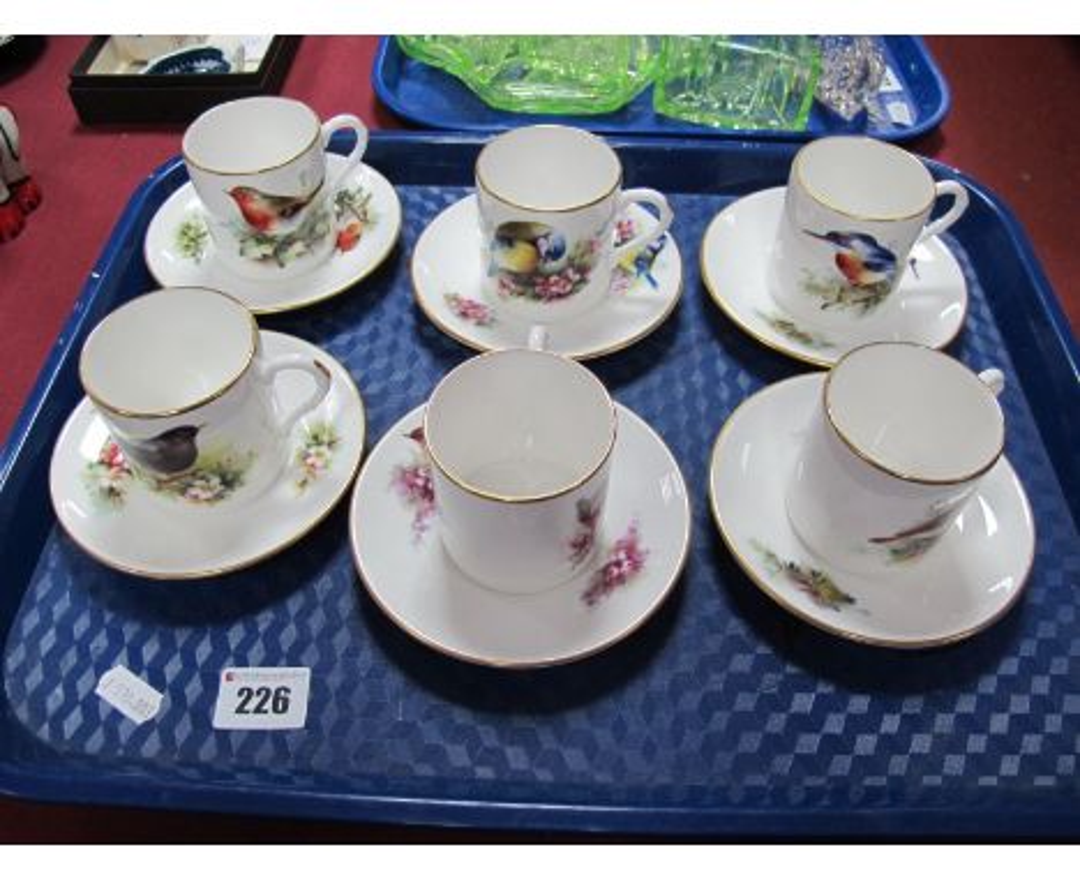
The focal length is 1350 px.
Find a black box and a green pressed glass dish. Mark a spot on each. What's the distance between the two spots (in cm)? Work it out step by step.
Black box: at (169, 88), depth ≈ 74.0 cm
Green pressed glass dish: at (545, 70), depth ≈ 75.2 cm
Gap in the image plane ≈ 20.7 cm
Depth gap = 75.2 - 74.0 = 1.2 cm
Straight-line distance = √(gap in the image plane² + depth gap²) = √(20.7² + 1.2²) = 20.7 cm
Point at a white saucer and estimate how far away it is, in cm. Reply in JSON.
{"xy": [518, 617], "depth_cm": 52.1}
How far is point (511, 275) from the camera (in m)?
0.597
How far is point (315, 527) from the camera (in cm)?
54.6
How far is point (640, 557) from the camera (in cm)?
53.5
